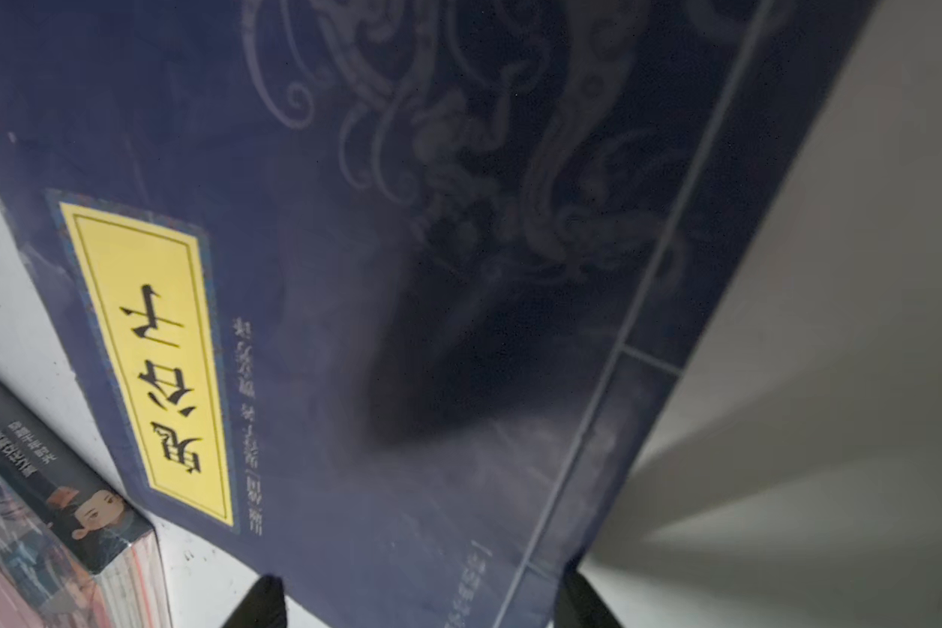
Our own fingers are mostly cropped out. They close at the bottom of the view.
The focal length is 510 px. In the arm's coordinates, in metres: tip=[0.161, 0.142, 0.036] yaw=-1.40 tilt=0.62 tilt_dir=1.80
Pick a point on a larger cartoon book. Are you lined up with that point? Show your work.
Larger cartoon book: at (389, 129)
Spot straight below the gripper: (455, 540)
Error right in the image ≈ -0.011 m
Error up in the image ≈ 0.076 m
Image right, in the arm's axes = (cos(yaw), sin(yaw)) = (cos(-1.40), sin(-1.40)) = (0.170, -0.985)
Image up, in the arm's axes = (-sin(yaw), cos(yaw)) = (0.985, 0.170)
Move = error right · image right + error up · image up = -0.011 · (0.170, -0.985) + 0.076 · (0.985, 0.170) = (0.073, 0.024) m
Goal = tip + move = (0.161, 0.142) + (0.073, 0.024) = (0.234, 0.166) m
Distance to move = √(0.073² + 0.024²) = 0.077 m
Lined up (within 0.02 m)? 0.077 ≥ 0.02, so no
